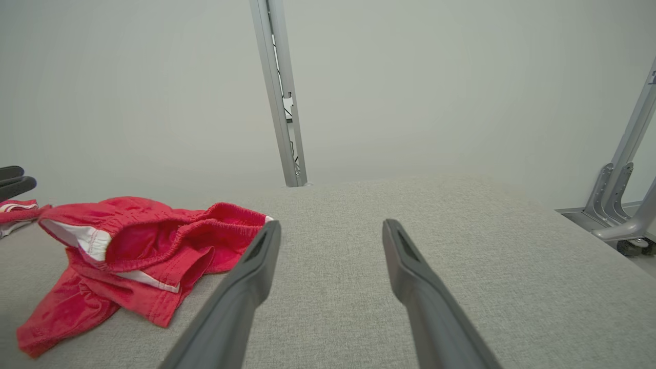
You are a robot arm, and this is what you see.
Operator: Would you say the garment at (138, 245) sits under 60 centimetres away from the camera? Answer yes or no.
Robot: Yes.
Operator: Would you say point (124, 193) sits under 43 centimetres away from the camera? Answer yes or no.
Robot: No.
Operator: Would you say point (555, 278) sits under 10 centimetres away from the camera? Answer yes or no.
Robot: No.
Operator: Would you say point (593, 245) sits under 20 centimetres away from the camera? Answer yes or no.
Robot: No.
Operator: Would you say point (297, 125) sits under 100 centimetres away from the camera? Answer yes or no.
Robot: Yes.
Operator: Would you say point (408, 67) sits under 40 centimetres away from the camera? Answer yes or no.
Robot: No.
